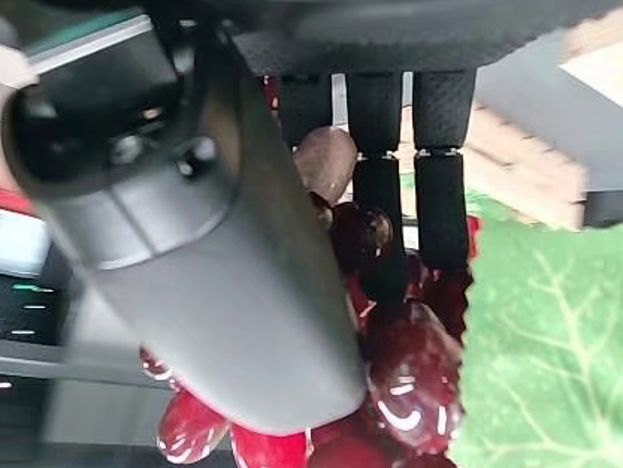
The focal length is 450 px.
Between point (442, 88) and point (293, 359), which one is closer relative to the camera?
point (293, 359)

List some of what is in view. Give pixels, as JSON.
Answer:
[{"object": "red grapes", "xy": [384, 438]}]

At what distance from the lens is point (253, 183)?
0.06 metres

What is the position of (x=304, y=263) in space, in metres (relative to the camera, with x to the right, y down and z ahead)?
(-0.001, 0.005, 0.072)

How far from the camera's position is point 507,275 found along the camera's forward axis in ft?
0.29

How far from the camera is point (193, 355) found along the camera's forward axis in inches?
2.79

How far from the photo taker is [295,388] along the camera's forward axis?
0.08 meters

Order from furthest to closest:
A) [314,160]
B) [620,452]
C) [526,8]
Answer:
1. [314,160]
2. [620,452]
3. [526,8]

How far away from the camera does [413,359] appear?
9.4cm

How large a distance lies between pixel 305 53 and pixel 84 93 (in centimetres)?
3.4

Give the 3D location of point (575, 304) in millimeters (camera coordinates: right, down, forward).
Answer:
(47, 12, 81)

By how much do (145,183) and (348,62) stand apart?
0.04m

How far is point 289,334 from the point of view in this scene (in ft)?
0.24

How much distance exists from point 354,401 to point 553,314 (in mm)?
42

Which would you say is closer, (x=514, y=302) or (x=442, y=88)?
(x=514, y=302)

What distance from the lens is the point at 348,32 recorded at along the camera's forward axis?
62 mm

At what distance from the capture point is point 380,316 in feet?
0.34

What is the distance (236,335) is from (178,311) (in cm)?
1.0
